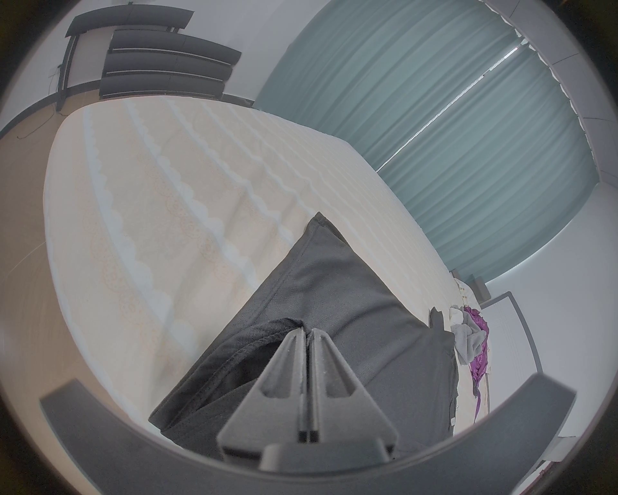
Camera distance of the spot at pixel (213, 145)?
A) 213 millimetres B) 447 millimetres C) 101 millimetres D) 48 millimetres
A)
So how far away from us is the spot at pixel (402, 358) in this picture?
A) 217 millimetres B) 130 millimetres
A)
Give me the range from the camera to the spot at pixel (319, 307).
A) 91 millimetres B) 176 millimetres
B)
